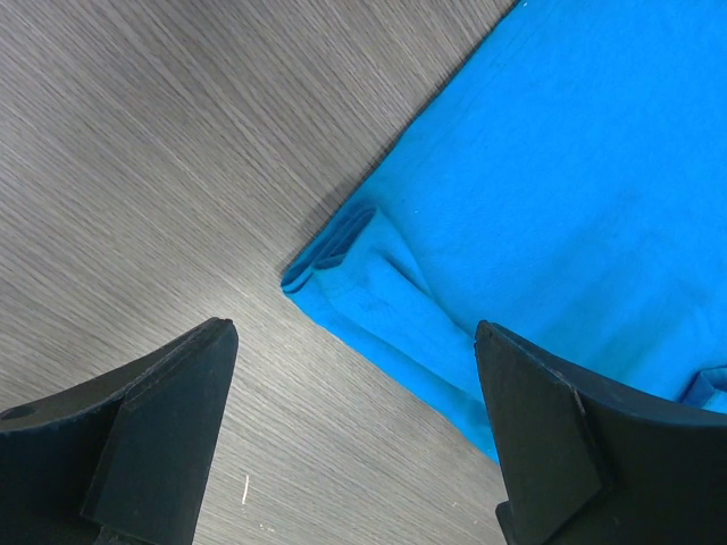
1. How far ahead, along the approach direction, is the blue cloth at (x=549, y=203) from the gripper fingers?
About 13.5 centimetres.
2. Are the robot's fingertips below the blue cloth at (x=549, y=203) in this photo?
Yes.
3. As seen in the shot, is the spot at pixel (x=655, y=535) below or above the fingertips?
Below.
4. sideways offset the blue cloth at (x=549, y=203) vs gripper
12.3 centimetres right.
